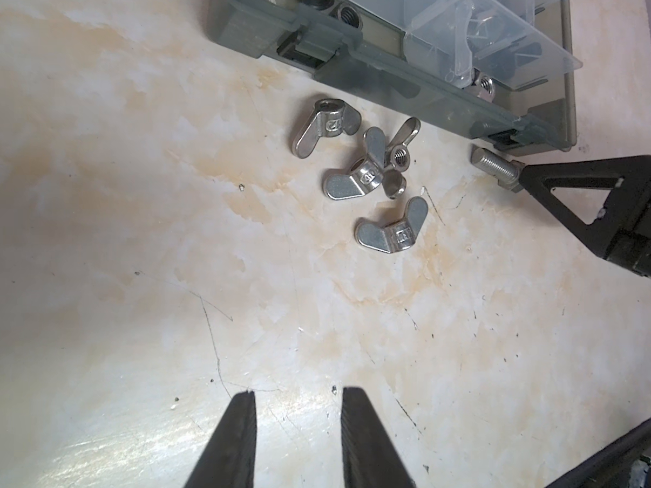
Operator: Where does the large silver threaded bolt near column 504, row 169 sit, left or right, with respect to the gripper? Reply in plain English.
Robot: In this image, the large silver threaded bolt near column 504, row 169 sits on the gripper's right.
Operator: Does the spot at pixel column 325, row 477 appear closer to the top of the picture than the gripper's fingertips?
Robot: No.
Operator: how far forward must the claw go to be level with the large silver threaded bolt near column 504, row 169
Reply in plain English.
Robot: In the gripper's forward direction, the gap from the tips to the large silver threaded bolt near column 504, row 169 measures 0.217 meters.
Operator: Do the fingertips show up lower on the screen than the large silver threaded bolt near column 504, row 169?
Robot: Yes.
